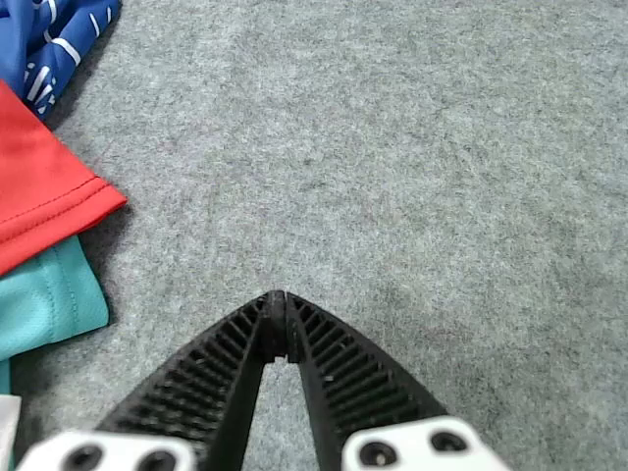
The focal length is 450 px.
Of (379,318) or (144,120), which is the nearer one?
(379,318)

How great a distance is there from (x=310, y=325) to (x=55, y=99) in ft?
0.621

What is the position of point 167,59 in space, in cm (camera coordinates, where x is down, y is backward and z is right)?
(-9.0, -23.8, -7.1)

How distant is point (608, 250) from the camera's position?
17.3 centimetres

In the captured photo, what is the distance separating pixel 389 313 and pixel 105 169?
0.145 meters

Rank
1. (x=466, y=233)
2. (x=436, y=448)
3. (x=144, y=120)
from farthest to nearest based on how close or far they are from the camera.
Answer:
(x=144, y=120) → (x=466, y=233) → (x=436, y=448)

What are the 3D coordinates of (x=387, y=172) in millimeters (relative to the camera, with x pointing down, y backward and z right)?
(-25, -196, 37)

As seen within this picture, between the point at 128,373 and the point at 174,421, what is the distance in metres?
0.099

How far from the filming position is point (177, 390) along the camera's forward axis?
89mm

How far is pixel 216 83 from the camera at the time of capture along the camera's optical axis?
22.7cm

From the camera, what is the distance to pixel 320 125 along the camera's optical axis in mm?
211

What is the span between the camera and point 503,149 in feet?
0.645

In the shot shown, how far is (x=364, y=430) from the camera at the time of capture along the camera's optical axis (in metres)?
0.081

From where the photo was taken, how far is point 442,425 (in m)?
0.077

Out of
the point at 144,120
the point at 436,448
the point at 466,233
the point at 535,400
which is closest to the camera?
the point at 436,448

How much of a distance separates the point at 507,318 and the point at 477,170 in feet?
0.212

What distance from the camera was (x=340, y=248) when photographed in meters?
0.183

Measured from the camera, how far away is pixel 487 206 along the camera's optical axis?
0.185 meters

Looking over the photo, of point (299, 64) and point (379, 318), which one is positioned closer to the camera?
point (379, 318)

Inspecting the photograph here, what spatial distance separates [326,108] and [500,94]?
3.21 inches

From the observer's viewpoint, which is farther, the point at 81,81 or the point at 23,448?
the point at 81,81

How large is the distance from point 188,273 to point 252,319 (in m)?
0.073

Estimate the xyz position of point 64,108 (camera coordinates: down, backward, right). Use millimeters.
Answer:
(-62, -229, -122)
